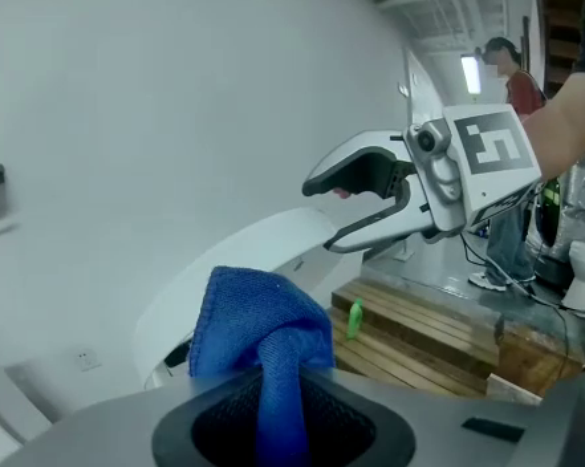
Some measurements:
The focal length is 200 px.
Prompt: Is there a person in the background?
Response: Yes, there is.

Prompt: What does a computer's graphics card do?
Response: It processes and produces the images shown on the screen.

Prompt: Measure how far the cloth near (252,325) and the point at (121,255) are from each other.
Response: 0.636 m.

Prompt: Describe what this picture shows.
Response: A gripper camera looks past a blue cloth at the bottom toward a second white gripper with a black-and-white marker, with a pale wall, wooden steps and a person behind.

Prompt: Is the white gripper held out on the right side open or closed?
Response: Its jaws are open.

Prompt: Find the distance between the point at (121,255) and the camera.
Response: 0.489 m.

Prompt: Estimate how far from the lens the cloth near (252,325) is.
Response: 0.094 m.

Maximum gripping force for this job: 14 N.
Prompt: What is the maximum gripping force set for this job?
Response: 14 N

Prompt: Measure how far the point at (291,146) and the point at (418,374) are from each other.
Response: 1.202 m.

